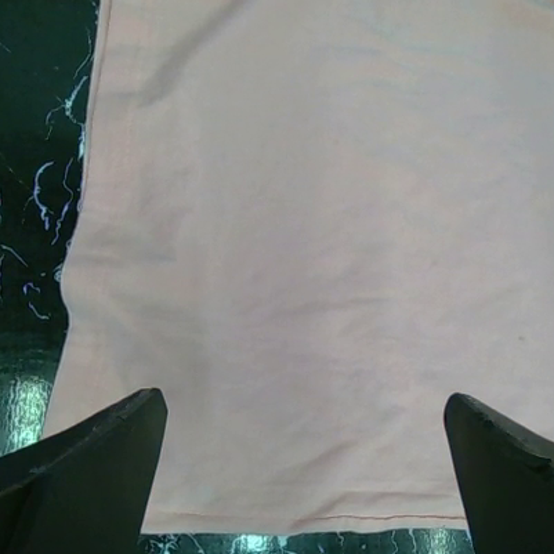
Determine how far the end effector tips are from the cloth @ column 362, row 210. No need to be exact.
Answer: 0.25 meters.
